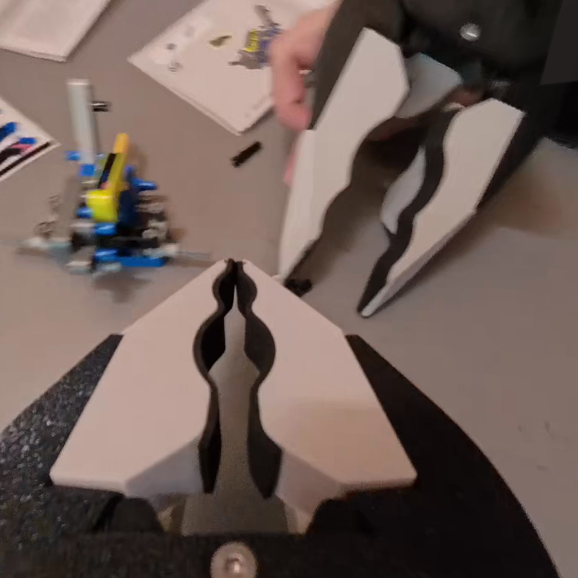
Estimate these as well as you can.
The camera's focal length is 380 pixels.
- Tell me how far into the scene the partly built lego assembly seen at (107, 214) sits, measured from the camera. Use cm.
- Approximately 15.1 centimetres.
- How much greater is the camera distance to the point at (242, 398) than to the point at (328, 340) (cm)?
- Approximately 6.8 centimetres.
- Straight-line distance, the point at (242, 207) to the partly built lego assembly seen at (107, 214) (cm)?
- Approximately 8.2 centimetres.
